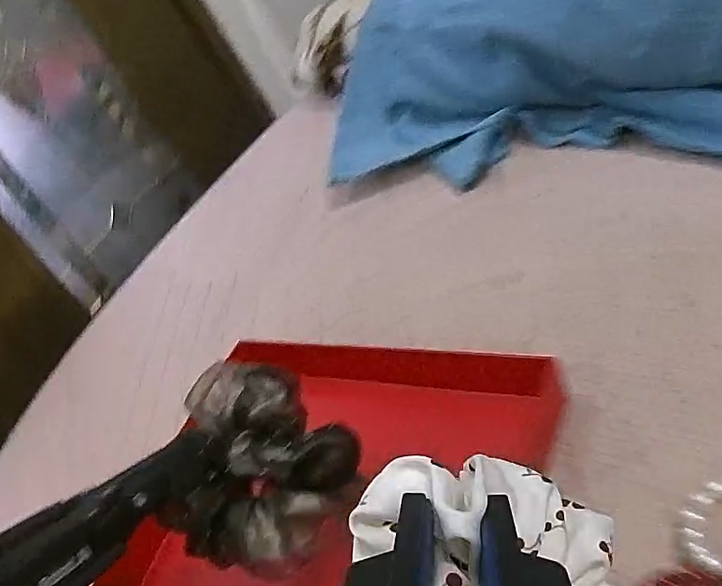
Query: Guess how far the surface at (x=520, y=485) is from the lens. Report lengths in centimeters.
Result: about 12.4 centimeters
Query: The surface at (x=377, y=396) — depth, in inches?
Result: about 14.0 inches
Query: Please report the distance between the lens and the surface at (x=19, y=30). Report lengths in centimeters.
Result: about 86.0 centimeters
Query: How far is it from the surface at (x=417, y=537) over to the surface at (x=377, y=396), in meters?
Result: about 0.261 meters
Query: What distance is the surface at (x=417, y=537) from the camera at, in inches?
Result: about 3.7 inches
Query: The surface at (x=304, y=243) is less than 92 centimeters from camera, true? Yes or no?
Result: yes
